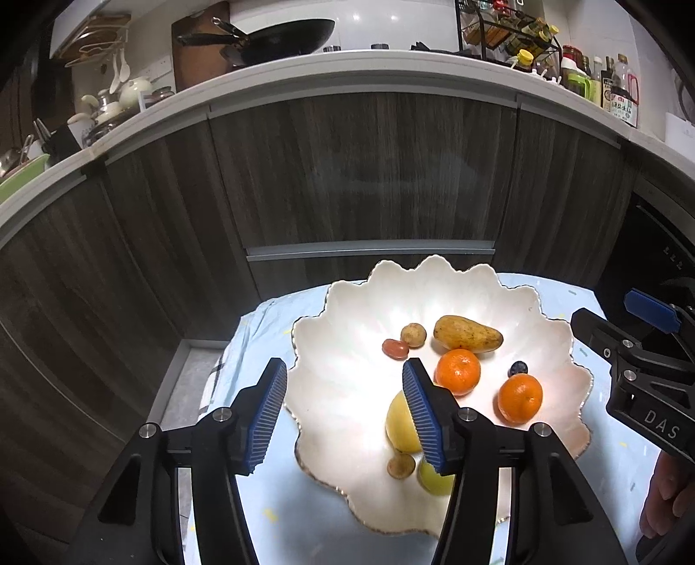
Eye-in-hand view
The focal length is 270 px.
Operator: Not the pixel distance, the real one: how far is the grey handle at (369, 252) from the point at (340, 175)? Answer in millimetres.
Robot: 178 mm.
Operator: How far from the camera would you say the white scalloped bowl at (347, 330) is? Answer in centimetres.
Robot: 27.3 cm.
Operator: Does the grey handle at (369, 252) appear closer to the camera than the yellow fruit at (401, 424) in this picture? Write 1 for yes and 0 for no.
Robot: 0
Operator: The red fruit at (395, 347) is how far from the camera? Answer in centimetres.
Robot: 27.4 cm.
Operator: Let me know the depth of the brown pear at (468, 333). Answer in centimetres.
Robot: 23.7 cm.
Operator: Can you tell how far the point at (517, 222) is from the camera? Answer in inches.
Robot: 19.5 in.
